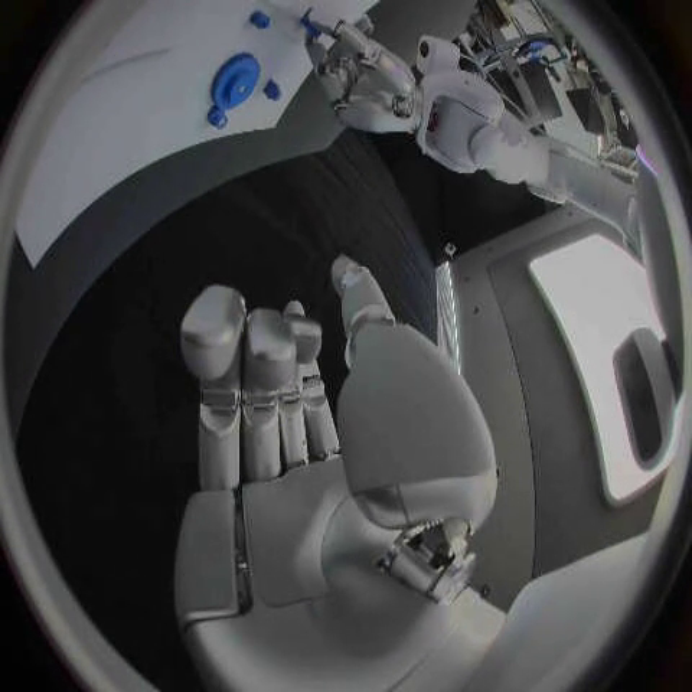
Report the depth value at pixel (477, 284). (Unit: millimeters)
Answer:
approx. 1904 mm
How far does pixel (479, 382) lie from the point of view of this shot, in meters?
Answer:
approx. 1.394 m
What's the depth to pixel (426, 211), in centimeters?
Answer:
approx. 238.2 cm
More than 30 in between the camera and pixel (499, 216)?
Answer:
yes
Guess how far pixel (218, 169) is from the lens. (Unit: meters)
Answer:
approx. 0.243 m
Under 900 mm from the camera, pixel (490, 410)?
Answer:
no
